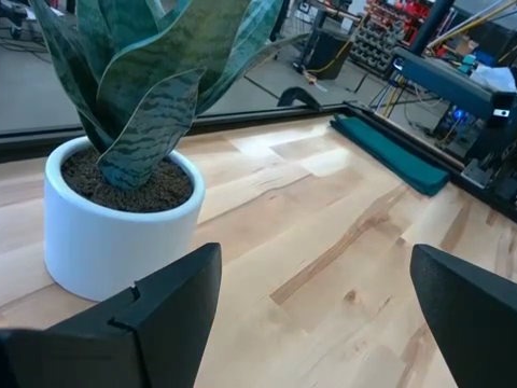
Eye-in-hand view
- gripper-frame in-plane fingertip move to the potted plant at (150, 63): left by 7.5 centimeters, up by 5.9 centimeters
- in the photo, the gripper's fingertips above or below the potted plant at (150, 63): below
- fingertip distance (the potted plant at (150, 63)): 12.4 centimeters
